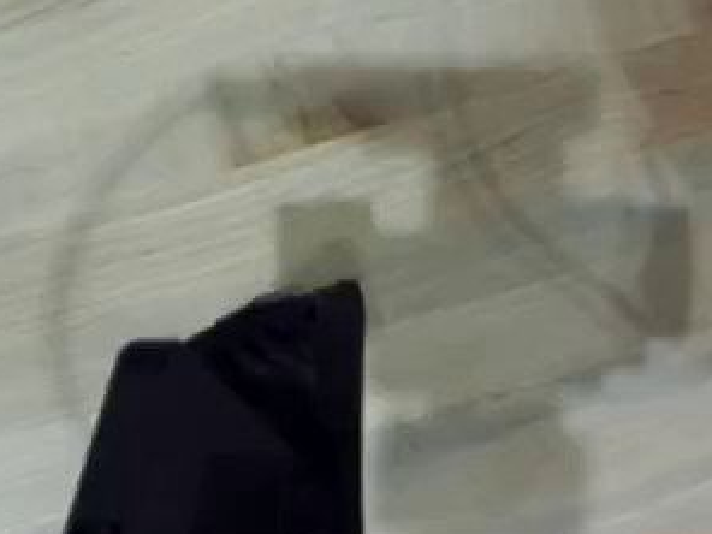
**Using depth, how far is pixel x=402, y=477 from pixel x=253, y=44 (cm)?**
About 21.6 cm.

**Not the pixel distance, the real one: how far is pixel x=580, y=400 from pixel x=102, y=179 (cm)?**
About 24.9 cm.

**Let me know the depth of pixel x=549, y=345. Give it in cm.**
About 41.6 cm.

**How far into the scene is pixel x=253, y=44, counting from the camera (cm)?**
About 40.2 cm.

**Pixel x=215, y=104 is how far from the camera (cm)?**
About 40.5 cm.

